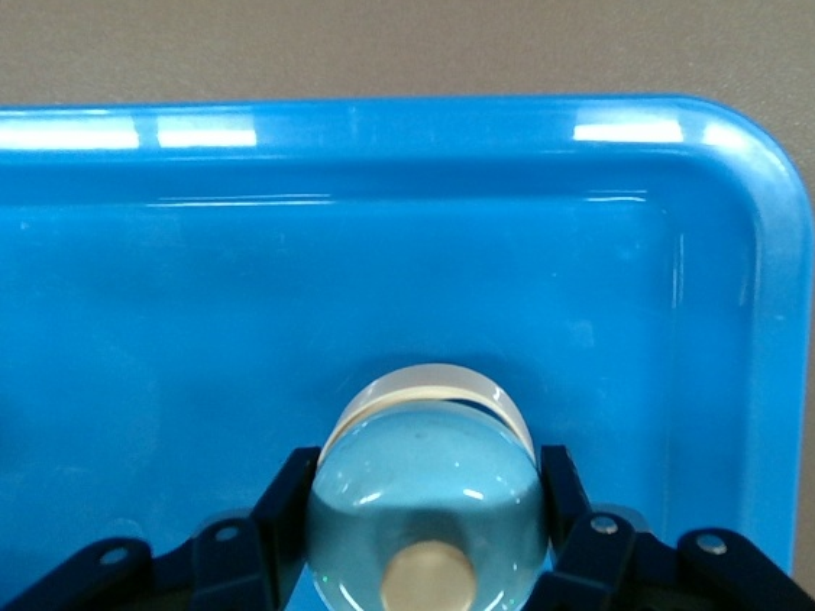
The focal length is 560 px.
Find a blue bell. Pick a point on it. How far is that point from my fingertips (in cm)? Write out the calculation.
Where the fingertips would meet: at (429, 469), depth ≈ 16.4 cm
Blue bell: at (427, 497), depth ≈ 11.7 cm
Forward = object depth - fingertip depth = 11.7 - 16.4 = -4.7 cm
Right of the fingertips ≈ 0.3 cm
Down from the fingertips ≈ -1.1 cm
Distance = sqrt(forward^2 + right^2 + down^2) = sqrt((-4.7)^2 + 0.3^2 + (-1.1)^2) = 4.8 cm
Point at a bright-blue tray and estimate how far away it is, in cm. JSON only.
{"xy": [433, 149], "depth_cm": 13.1}
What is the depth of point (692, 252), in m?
0.155
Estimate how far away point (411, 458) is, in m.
0.121
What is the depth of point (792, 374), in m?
0.137
